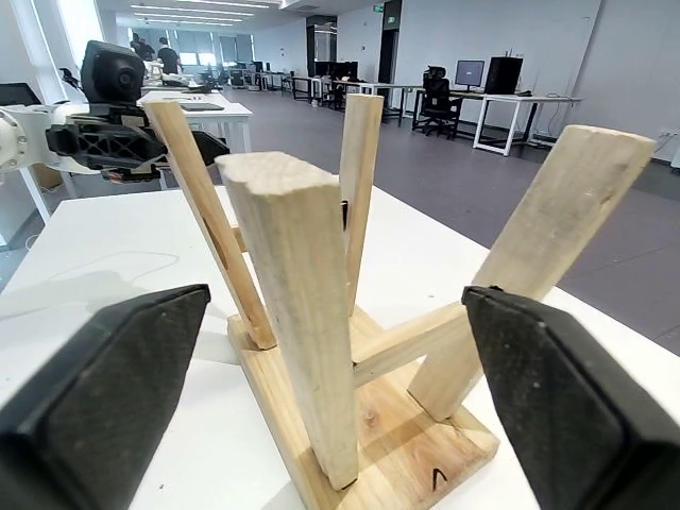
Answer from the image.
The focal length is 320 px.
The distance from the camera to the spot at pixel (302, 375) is 0.138 m.
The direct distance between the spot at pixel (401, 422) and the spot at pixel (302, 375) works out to 0.135 m.
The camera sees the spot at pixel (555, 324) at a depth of 0.071 m.
